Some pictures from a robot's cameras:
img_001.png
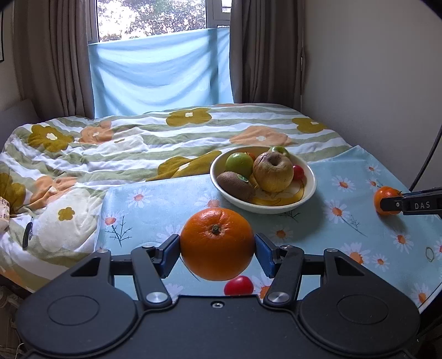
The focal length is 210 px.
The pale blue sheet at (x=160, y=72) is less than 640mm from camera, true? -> No
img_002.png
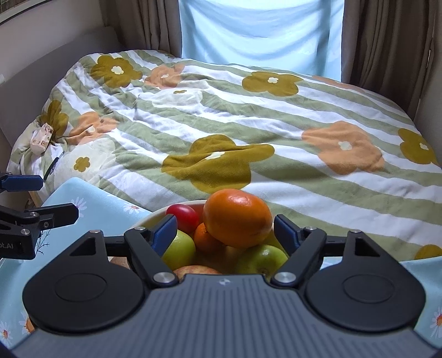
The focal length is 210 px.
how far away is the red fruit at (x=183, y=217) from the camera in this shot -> About 199mm
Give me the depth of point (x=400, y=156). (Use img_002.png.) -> About 511mm
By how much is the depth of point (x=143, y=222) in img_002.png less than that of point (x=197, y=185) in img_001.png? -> 199mm
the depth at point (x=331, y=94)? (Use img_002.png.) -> About 766mm
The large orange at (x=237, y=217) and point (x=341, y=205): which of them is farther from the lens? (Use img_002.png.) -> Point (x=341, y=205)
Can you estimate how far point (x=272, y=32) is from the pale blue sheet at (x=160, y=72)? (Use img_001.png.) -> About 878mm
